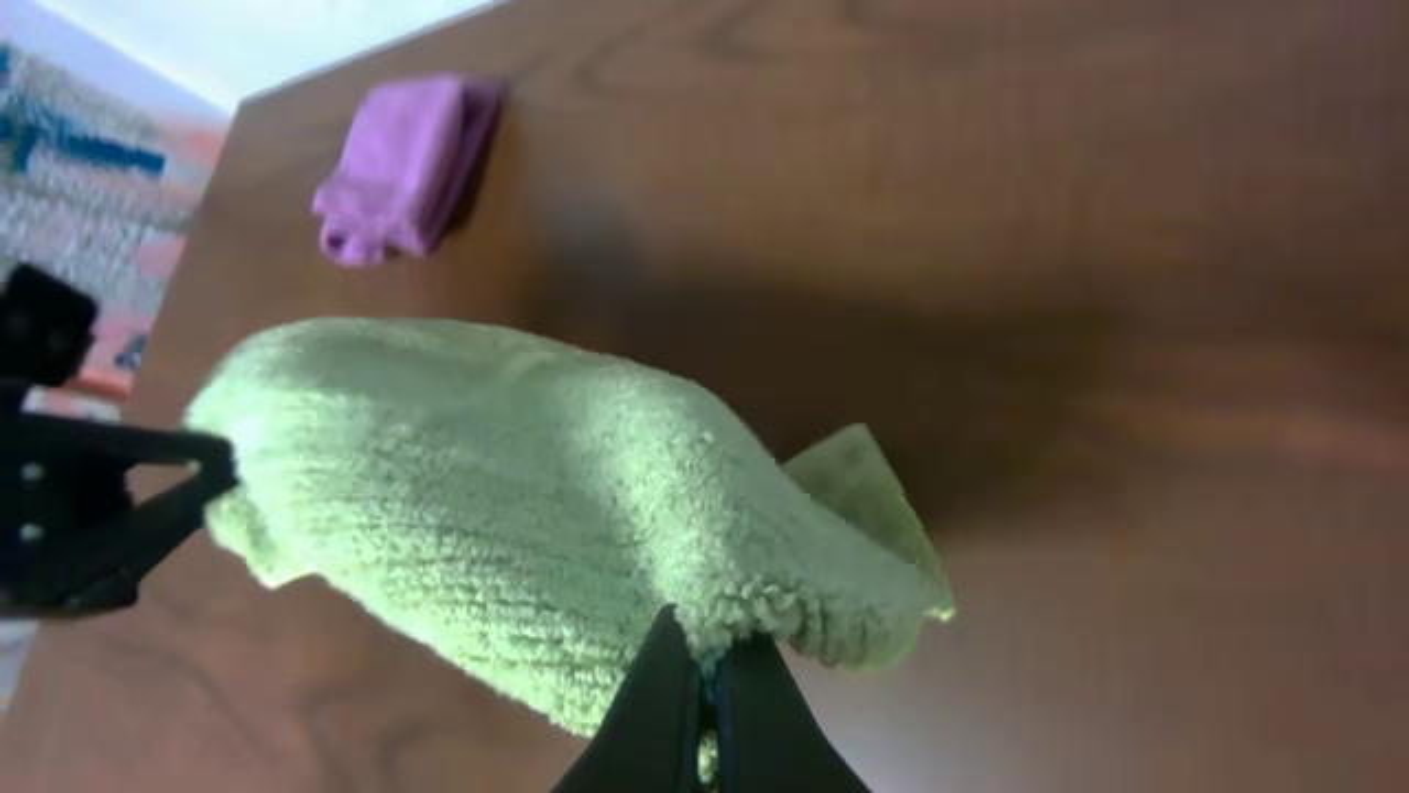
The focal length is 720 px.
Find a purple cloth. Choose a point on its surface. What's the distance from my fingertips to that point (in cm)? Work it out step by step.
Where the fingertips would meet: pixel (696, 656), depth ≈ 9.5 cm
Purple cloth: pixel (423, 124), depth ≈ 53.3 cm
Ahead = object depth - fingertip depth = 53.3 - 9.5 = 43.8 cm
Right of the fingertips ≈ -20.6 cm
Down from the fingertips ≈ -23.7 cm
Total distance = √(ahead² + right² + down²) = √(43.8² + (-20.6)² + (-23.7)²) = 53.9 cm
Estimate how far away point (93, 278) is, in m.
0.95
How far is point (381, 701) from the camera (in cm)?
43.5
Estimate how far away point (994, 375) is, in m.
0.30
